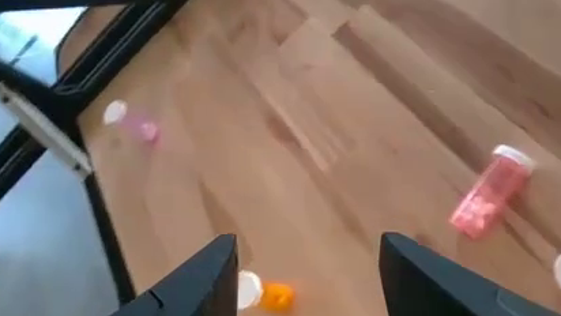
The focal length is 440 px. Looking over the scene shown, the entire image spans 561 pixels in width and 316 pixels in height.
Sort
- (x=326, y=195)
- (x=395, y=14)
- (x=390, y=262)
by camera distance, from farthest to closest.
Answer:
(x=395, y=14) > (x=326, y=195) > (x=390, y=262)

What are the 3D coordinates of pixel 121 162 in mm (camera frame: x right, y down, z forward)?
(-189, 6, 522)

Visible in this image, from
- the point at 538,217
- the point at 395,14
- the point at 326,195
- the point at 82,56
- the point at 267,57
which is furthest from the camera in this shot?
the point at 82,56

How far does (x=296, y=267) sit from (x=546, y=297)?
17.6 cm

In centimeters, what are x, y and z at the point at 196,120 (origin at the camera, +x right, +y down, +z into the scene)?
(-9.2, -4.1, 48.3)

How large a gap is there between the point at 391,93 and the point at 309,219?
12.7cm

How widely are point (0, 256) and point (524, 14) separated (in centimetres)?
225.3

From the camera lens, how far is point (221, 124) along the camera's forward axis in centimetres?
46.4

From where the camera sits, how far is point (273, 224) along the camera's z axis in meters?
0.39

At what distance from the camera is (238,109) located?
458mm

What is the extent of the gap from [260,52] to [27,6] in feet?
0.86

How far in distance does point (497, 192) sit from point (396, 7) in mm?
196

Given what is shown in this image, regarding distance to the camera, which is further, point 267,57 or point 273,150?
point 267,57

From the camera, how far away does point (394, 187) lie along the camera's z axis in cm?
34.4

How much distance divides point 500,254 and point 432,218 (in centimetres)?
5.0

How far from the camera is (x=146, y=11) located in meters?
0.58

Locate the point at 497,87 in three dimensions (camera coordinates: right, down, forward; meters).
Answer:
(0.162, -0.052, 0.333)

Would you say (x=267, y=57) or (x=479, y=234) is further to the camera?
(x=267, y=57)

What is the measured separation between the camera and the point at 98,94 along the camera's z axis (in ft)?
1.96

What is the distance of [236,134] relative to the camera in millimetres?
447

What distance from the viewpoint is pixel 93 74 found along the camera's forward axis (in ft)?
1.95

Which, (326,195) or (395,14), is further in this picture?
(395,14)

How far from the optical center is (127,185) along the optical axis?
50.3 cm
